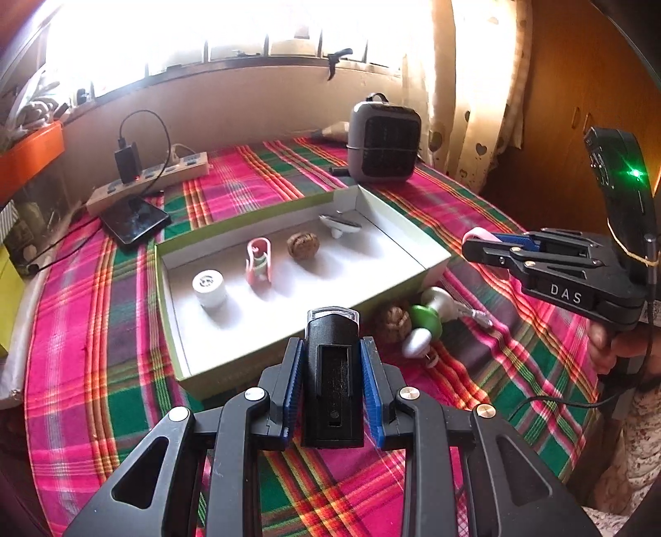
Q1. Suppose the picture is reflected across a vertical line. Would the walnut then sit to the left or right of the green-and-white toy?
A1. right

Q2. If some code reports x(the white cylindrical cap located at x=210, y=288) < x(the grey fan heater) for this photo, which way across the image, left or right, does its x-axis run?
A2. right

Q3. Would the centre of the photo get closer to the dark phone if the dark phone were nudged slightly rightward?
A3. yes

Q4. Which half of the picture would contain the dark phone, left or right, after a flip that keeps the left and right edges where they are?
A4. left

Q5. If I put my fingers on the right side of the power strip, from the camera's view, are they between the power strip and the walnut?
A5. yes

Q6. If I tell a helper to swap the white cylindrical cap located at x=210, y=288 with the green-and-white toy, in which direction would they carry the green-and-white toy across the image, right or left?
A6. left

